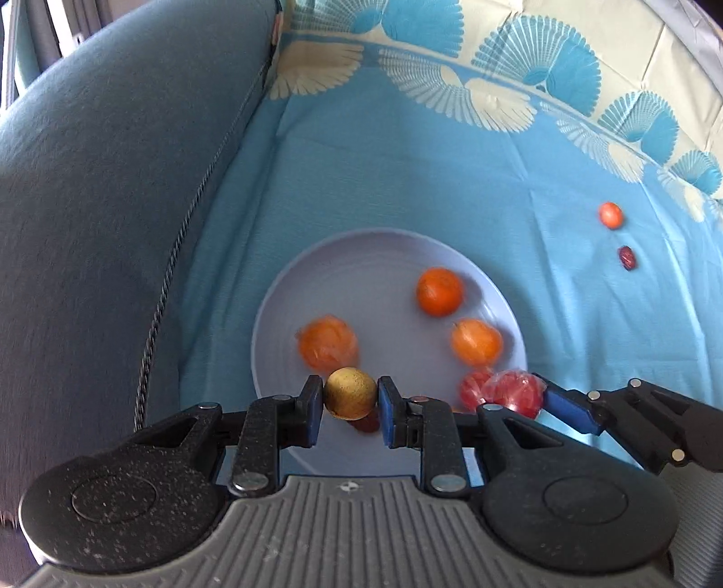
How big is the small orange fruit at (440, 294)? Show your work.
Physical span ≈ 3.6 cm
Edges: (440, 267), (440, 316)
Apparent span = 316 − 267 = 49 px
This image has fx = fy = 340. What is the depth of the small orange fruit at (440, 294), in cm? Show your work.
Distance = focal length × physical span ÷ apparent span = 340 × 3.6 ÷ 49 = 25.0 cm
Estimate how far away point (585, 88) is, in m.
0.407
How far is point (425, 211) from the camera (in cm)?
30.7
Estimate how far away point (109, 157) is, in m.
0.140
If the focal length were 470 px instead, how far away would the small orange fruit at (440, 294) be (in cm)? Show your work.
Distance = focal length × physical span ÷ apparent span = 470 × 3.6 ÷ 49 = 34.5 cm
